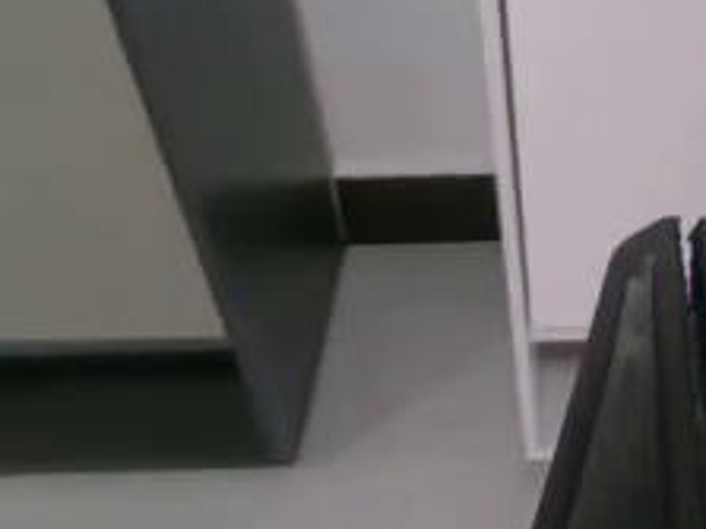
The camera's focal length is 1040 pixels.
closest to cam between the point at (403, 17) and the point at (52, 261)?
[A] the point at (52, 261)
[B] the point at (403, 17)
A
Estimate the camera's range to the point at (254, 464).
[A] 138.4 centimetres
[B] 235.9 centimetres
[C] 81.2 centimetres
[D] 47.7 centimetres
C
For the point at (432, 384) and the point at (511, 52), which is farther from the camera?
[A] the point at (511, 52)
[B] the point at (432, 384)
B
